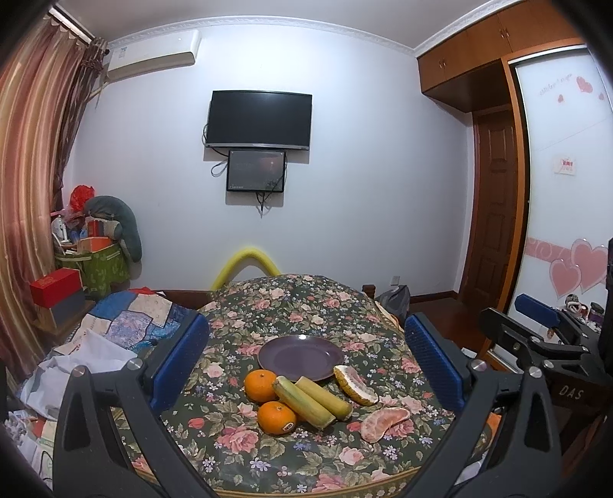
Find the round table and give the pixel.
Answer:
(299,472)

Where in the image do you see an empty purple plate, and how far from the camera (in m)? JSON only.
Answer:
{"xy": [301, 356], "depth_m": 0.517}

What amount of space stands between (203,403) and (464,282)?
2.56 meters

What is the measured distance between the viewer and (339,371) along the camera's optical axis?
424 millimetres

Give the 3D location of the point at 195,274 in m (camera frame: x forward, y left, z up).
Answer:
(1.626, 0.839, -0.203)

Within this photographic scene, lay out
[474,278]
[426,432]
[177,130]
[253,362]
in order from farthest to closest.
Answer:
[474,278], [177,130], [253,362], [426,432]

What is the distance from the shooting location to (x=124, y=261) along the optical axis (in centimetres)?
138.9

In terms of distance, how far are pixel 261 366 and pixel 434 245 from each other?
6.883ft

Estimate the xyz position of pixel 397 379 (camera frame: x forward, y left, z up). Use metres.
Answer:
(0.429, -0.196, -0.290)

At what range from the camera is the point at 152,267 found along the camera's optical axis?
1542mm

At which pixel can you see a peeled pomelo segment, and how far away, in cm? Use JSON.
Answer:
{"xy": [384, 418], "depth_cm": 29.7}

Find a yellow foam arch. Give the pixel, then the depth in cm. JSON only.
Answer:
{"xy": [248, 253], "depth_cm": 165.3}

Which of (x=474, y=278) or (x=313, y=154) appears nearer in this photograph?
(x=313, y=154)

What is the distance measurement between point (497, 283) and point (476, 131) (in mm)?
1524

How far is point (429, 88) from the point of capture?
155.9 centimetres

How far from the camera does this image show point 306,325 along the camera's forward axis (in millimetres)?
683

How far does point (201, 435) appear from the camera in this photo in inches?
9.72

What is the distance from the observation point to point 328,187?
1711mm

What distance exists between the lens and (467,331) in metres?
1.57

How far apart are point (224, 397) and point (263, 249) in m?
1.40

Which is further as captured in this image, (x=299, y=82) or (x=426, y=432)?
(x=299, y=82)
